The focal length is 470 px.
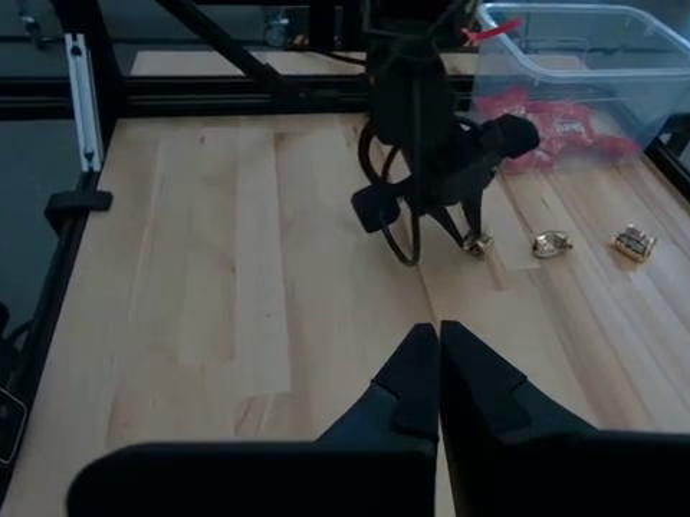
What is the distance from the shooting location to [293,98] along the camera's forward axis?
64.6cm

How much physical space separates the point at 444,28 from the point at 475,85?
294 mm

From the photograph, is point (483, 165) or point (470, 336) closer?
point (470, 336)

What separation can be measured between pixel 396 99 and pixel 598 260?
0.32 m

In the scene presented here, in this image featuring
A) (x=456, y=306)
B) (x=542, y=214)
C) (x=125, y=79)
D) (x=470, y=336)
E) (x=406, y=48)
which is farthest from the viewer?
(x=125, y=79)

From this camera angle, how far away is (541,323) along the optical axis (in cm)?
44.0

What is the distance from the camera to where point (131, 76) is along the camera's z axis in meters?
0.66

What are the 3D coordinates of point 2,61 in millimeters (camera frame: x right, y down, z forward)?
(-1617, -936, 2339)

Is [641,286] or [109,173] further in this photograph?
[109,173]

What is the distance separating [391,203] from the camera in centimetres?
44.2

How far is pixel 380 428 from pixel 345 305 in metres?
0.39

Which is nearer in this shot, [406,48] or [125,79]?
[406,48]

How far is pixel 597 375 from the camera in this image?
1.325 ft

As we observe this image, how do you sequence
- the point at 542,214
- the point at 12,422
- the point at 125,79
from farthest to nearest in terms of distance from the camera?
the point at 125,79 → the point at 542,214 → the point at 12,422

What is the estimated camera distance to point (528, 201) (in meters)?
0.56

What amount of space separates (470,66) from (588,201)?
0.33m

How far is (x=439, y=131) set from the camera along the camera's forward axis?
359 millimetres

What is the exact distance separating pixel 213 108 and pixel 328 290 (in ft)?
1.10

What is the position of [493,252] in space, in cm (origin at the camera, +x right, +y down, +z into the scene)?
(16.4, -0.7, 50.0)

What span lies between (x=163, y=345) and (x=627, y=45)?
679 mm

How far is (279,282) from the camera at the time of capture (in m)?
0.46

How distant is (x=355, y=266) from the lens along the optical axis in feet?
1.57

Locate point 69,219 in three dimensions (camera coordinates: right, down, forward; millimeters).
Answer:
(-285, -41, 507)
